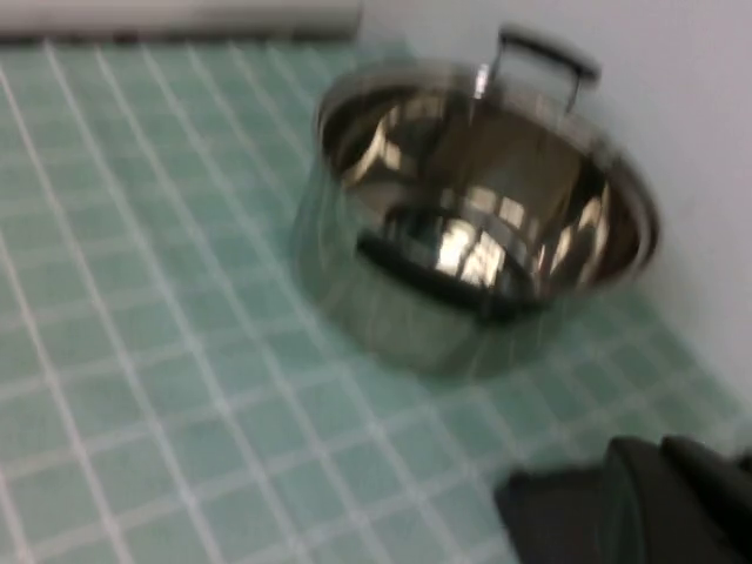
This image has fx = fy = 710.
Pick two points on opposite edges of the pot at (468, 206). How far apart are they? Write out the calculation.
Real size ≈ 24.6 cm
Edge pixels: (296, 269), (614, 147)
Size in pixels = √((614 - 296)² + (269 - 147)²) = 341 px
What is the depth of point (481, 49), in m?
0.670
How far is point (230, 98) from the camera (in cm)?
63.8
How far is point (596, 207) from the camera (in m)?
0.506
